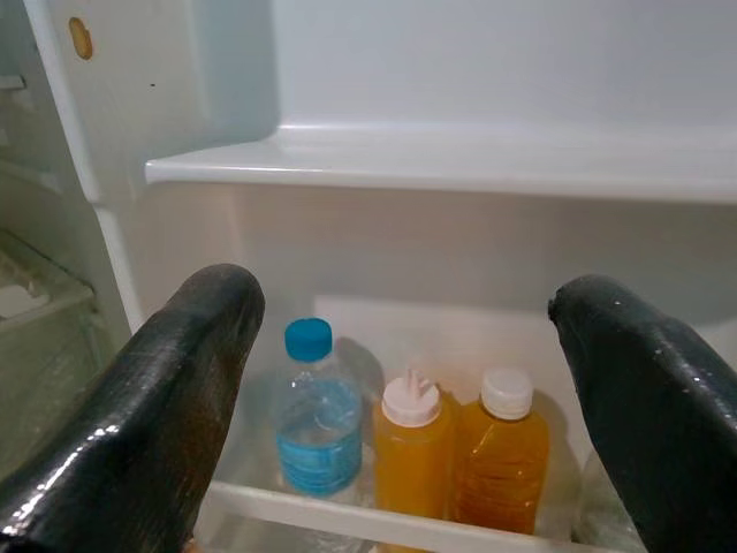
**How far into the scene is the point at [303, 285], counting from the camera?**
0.306m

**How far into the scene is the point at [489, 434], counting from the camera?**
0.279m

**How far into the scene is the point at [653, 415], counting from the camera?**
0.069m

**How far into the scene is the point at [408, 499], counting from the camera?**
0.303m

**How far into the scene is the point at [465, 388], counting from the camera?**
0.304m

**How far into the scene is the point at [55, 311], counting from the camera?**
0.403m

